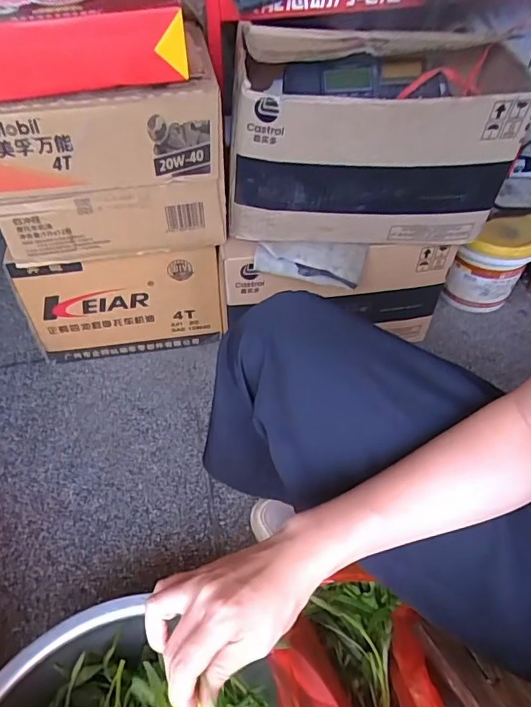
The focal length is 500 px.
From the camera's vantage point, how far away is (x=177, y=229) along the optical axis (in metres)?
0.793

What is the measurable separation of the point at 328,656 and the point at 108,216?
2.223 ft

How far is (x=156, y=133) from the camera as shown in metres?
0.689

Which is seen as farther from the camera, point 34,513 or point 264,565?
point 34,513

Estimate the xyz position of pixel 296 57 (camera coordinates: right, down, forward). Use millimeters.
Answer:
(44, -430, 751)

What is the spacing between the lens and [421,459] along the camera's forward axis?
38.1 cm

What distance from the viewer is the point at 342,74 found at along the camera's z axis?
0.747 metres

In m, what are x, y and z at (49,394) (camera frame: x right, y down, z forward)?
(-0.419, 0.080, 0.935)

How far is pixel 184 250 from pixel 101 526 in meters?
0.470

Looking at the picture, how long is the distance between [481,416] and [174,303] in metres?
0.660

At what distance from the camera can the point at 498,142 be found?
699 mm

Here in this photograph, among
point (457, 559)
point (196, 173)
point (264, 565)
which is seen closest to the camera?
point (264, 565)

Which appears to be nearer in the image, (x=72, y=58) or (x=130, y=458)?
(x=72, y=58)

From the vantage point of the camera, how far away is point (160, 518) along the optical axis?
29.94 inches

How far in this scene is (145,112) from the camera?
66.5 centimetres

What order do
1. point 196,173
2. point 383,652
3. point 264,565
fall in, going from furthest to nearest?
1. point 196,173
2. point 383,652
3. point 264,565

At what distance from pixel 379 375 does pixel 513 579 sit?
0.202m

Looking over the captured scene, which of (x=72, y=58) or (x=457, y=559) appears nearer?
(x=457, y=559)

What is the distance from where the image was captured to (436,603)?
1.443 feet

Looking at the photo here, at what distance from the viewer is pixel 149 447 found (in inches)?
33.39

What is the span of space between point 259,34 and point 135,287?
0.439 meters

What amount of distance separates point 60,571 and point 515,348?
2.988ft

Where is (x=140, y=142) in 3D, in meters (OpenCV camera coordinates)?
(-0.174, -0.291, 0.695)
